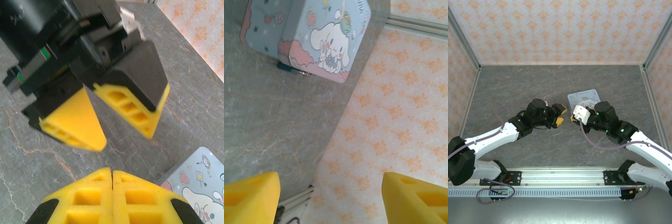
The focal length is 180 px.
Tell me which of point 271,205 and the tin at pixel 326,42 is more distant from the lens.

the tin at pixel 326,42

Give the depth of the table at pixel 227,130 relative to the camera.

23.5 cm

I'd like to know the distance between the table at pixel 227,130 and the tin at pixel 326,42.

17.1 cm

